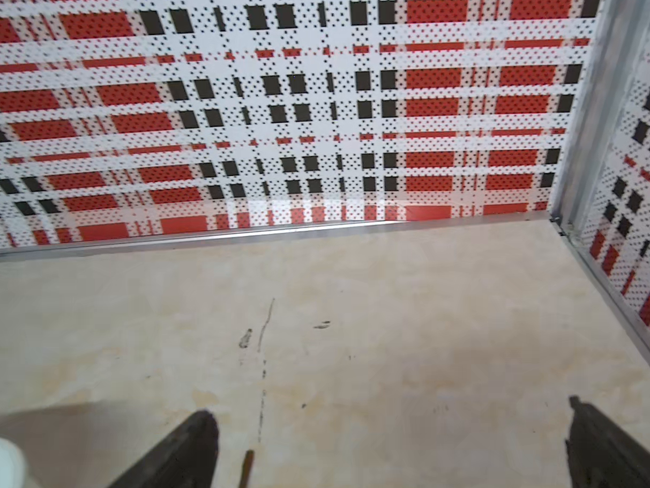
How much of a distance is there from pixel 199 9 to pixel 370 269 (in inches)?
12.65

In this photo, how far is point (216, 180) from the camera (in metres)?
0.52

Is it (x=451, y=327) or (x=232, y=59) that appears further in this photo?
(x=232, y=59)

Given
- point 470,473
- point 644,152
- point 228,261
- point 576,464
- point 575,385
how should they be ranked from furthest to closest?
point 228,261, point 644,152, point 575,385, point 470,473, point 576,464

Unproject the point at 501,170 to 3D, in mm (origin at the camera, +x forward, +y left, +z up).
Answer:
(462, -244, 94)

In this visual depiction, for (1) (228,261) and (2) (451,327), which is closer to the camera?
(2) (451,327)

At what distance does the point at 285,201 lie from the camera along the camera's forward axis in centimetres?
52.8

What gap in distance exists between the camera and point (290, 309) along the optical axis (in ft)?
1.37

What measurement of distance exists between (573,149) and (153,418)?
0.54 meters

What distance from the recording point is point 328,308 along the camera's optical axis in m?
0.41

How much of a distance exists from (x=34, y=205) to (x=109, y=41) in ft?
0.83

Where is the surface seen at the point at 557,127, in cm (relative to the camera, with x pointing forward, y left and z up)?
(42.1, -30.0, 14.0)

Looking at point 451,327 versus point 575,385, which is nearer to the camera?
point 575,385

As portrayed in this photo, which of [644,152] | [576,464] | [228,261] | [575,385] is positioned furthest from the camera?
[228,261]

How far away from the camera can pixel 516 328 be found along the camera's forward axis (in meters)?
0.34

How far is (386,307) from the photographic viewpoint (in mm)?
392

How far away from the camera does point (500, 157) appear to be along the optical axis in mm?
453

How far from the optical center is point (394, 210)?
51.1 centimetres

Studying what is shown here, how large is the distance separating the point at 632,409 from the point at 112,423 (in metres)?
0.44

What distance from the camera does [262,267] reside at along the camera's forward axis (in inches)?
19.05

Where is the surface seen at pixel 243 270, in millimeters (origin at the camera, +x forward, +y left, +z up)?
(488, 100, -31)

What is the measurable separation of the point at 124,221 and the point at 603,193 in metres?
0.65

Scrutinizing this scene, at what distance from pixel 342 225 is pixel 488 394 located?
0.30 m
